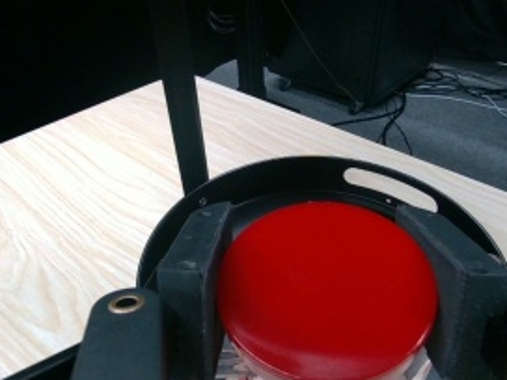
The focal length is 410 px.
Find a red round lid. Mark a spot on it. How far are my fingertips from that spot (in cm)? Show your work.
Where the fingertips would meet: at (309, 231), depth ≈ 11.2 cm
Red round lid: at (328, 287), depth ≈ 7.8 cm
Forward = object depth - fingertip depth = 7.8 - 11.2 = -3.4 cm
Right of the fingertips ≈ 0.1 cm
Down from the fingertips ≈ 0.9 cm
Straight-line distance = sqrt(forward^2 + right^2 + down^2) = sqrt((-3.4)^2 + 0.1^2 + 0.9^2) = 3.5 cm
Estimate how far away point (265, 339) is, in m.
0.07
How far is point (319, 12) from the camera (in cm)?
169.3
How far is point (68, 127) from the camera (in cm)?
50.7
